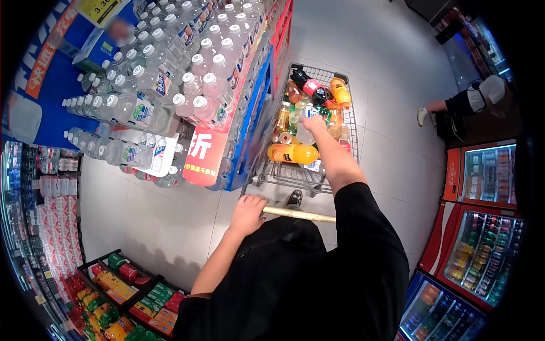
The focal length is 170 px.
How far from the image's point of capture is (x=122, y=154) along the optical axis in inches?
15.15

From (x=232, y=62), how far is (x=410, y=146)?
2.108 metres

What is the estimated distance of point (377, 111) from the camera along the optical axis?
146.1cm

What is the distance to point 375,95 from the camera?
4.729 ft

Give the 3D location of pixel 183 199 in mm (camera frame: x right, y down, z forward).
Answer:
(-728, 228, 1474)

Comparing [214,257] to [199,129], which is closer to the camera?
[214,257]

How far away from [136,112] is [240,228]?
1.450ft

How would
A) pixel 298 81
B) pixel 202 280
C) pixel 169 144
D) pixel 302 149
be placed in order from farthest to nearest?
1. pixel 298 81
2. pixel 302 149
3. pixel 169 144
4. pixel 202 280

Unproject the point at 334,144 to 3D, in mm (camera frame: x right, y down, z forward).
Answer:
(208, -86, 474)

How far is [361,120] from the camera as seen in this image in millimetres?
1488

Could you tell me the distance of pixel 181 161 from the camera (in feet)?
1.951

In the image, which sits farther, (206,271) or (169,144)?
(169,144)

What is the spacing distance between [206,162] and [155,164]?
204 millimetres

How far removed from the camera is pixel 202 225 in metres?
1.502

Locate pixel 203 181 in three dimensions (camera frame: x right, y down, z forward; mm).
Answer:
(-201, 23, 566)

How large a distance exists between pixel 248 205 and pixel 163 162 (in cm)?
33.3

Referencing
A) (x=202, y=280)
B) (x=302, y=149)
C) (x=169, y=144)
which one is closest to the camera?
(x=202, y=280)

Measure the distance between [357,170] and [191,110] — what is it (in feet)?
1.567

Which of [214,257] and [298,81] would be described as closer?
[214,257]

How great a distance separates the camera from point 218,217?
5.179 feet

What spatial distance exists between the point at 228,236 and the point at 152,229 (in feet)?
5.281

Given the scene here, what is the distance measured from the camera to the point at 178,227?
1.510 m

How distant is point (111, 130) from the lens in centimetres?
56.5
